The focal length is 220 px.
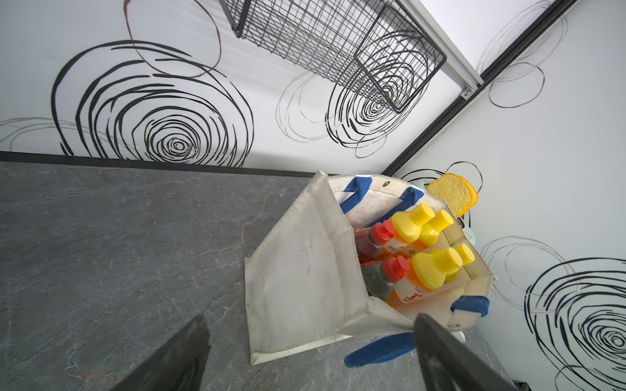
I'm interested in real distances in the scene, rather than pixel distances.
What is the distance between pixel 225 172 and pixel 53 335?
0.351m

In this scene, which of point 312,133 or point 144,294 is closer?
point 144,294

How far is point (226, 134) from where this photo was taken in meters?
0.480

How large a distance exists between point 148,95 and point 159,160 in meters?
0.129

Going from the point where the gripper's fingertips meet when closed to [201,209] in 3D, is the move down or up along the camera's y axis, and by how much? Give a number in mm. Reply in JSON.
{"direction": "up", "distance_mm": 30}

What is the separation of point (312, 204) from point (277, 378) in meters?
0.256

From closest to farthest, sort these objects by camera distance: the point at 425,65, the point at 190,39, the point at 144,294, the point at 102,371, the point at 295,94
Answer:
the point at 102,371 < the point at 144,294 < the point at 190,39 < the point at 295,94 < the point at 425,65

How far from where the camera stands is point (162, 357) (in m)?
0.069

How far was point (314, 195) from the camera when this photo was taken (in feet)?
0.840

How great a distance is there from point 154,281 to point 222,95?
0.316 m

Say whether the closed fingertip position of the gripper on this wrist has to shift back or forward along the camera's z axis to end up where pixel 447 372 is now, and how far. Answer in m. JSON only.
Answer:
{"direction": "back", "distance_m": 0.023}

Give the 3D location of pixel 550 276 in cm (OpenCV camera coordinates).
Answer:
(64.4, 19.8, 58.6)

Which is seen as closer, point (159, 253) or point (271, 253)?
point (271, 253)

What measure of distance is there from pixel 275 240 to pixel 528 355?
2.686 ft

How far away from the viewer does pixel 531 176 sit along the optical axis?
0.612 m

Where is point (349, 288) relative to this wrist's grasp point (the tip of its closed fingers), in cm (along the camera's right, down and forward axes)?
(3.4, 2.6, 10.1)

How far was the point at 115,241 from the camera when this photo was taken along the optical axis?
31.4 centimetres

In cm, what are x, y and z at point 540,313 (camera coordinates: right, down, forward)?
(63.2, 29.7, 60.0)

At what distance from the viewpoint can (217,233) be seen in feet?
1.321

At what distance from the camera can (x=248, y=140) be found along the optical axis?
0.517m

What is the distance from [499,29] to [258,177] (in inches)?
27.97

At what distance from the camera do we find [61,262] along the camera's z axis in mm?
273

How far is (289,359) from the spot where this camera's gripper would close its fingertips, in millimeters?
315

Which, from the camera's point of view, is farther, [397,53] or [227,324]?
[397,53]

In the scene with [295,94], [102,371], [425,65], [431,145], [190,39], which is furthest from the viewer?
[431,145]

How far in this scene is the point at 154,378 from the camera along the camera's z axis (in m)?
0.063

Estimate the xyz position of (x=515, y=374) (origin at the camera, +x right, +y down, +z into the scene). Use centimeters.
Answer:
(60.0, 48.3, 63.7)
